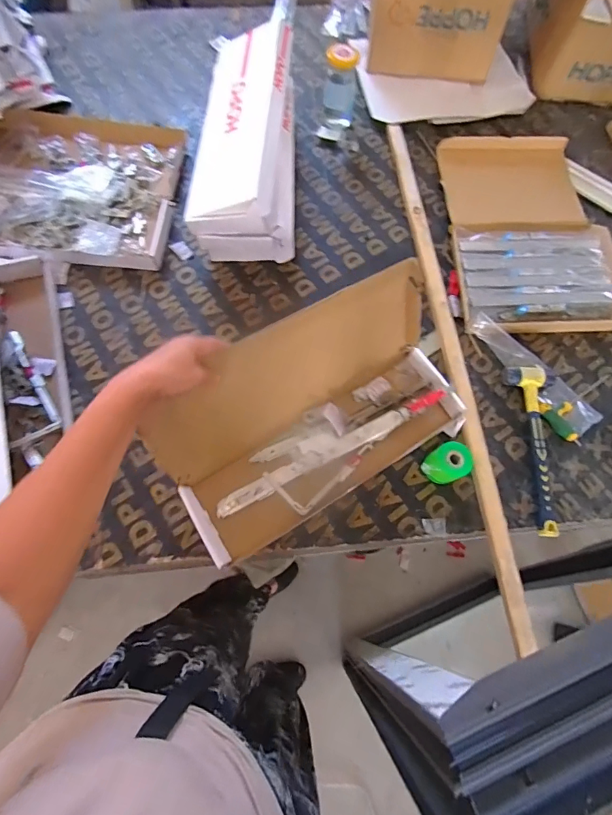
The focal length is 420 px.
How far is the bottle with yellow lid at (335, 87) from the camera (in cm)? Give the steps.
Opposite edges: (344, 43), (332, 142)
Real span ~ 19.4 cm
Span in the image = sqrt((344 - 332)**2 + (142 - 43)**2) = 100 px
Depth = focal length * real span / span in the image = 420 * 19.4 / 100 = 81.5 cm
